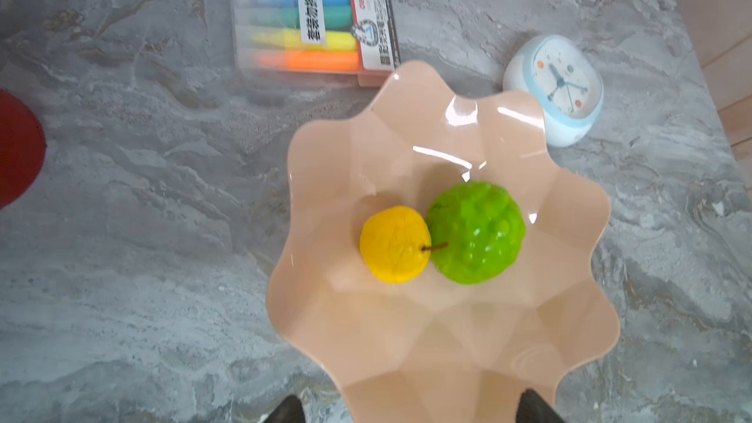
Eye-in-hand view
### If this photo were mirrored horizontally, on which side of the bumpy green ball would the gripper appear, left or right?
right

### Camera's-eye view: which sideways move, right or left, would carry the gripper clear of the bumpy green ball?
left

